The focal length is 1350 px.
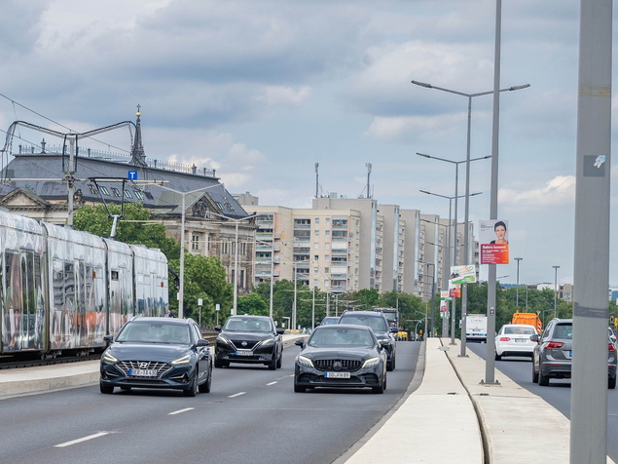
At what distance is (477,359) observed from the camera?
52.6m

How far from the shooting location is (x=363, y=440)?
1715 centimetres

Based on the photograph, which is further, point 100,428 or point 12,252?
point 12,252

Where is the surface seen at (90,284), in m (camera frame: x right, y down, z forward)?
(-6.65, 1.58, 40.94)

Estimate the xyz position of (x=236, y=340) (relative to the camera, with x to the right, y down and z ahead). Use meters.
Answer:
(-2.21, 3.33, 41.48)

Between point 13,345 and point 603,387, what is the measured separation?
93.5 ft

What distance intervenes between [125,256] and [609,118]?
1609 inches

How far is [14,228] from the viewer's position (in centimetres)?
3353

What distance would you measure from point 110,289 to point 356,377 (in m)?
17.8

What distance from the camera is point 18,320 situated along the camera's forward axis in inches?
1317

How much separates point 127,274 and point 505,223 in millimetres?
20236

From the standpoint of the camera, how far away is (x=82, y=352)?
156 feet

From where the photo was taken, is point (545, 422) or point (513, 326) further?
point (513, 326)

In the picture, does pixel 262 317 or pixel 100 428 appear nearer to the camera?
pixel 100 428

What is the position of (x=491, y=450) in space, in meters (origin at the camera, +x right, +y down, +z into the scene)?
(1.97, 2.36, 14.67)

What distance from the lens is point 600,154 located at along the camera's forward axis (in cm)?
628

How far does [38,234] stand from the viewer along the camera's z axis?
117 ft

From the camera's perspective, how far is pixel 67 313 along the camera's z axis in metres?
38.2

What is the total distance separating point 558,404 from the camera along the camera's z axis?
83.3ft

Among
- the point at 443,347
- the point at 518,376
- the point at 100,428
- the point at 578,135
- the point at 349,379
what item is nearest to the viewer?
the point at 578,135

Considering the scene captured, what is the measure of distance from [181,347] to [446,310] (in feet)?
168

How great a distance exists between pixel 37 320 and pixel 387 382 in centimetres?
928

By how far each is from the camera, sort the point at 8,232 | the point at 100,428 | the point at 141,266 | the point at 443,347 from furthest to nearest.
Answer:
1. the point at 443,347
2. the point at 141,266
3. the point at 8,232
4. the point at 100,428
